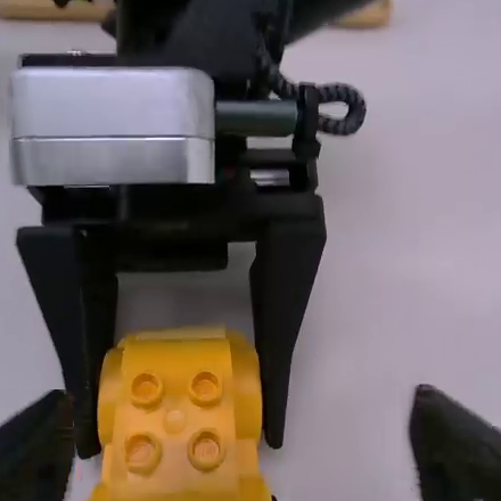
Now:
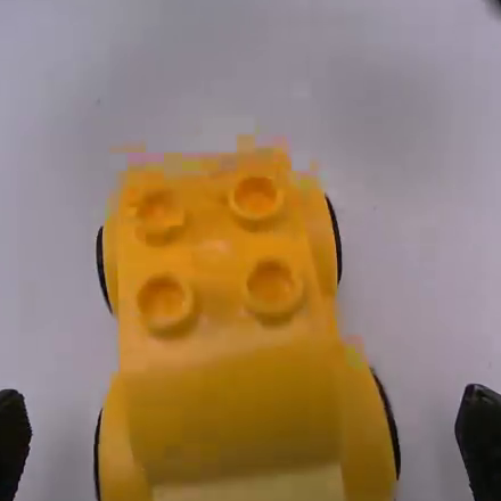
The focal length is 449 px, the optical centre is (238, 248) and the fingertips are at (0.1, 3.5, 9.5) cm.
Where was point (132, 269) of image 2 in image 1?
[124, 424]
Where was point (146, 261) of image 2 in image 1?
[133, 420]
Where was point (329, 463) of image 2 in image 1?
out of view
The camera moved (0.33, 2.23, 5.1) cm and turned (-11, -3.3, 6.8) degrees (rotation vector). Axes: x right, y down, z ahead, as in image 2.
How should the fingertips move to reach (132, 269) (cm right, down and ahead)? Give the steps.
In image 1: (124, 424)
Lens distortion: small
Without the rotation = (124, 424) rotated by (11, 3.3, -6.8) degrees = (172, 339)
Shift in y = 339 - 269 = 70 px
Pixels from centre = 339 - 248 = 91 px
Depth = (focal length * move down - pixels from centre * move ahead) / shift = (449 * 2.23 - 91 * 5.1) / 70 = (1001.27 - 464.1) / 70 = 537.17 / 70 = 7.7 cm
Right of the camera = (x - centre x) * depth / focal length = (132 - 238) * 7.7 / 449 = -1.8 cm
Down from the camera = (y - centre y) * depth / focal length = (269 - 248) * 7.7 / 449 = 0.4 cm
From the fingertips = (right, down, depth) - fingertips = (-1.8, 0.4, 7.7) - (0.1, 3.5, 9.5) = (-1.9, -3.1, -1.8) cm
If I closed now, would that point be between the fingertips? no
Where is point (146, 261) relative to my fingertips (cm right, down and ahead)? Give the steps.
In image 1: (133, 420)
Lens distortion: small
Without the rotation = (133, 420) rotated by (11, 3.3, -6.8) degrees = (180, 335)
Shift in y = 335 - 261 = 74 px
Pixels from centre = 335 - 248 = 87 px
Depth = (focal length * move down - pixels from centre * move ahead) / shift = (449 * 2.23 - 87 * 5.1) / 74 = (1001.27 - 443.7) / 74 = 557.57 / 74 = 7.5 cm
Right of the camera = (x - centre x) * depth / focal length = (146 - 238) * 7.5 / 449 = -1.5 cm
Down from the camera = (y - centre y) * depth / focal length = (261 - 248) * 7.5 / 449 = 0.2 cm
From the fingertips = (right, down, depth) - fingertips = (-1.5, 0.2, 7.5) - (0.1, 3.5, 9.5) = (-1.6, -3.3, -2.0) cm
If I closed now, would that point be between the fingertips? no
